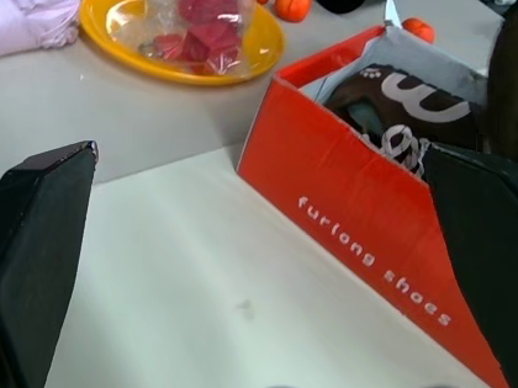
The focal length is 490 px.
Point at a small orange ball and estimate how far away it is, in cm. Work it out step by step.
Location: (292, 1)
Edges: (275, 0), (310, 8)
Size in pixels = sqrt((310 - 275)**2 + (8 - 0)**2) = 36 px
True size ~ 4.0 cm
Distance = focal length * true size / size in pixels = 490 * 4.0 / 36 = 54.4 cm
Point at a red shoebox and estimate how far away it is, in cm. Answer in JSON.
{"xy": [357, 201], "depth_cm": 26.9}
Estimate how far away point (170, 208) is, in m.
0.30
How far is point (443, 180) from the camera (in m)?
0.10
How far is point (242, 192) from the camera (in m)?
0.33
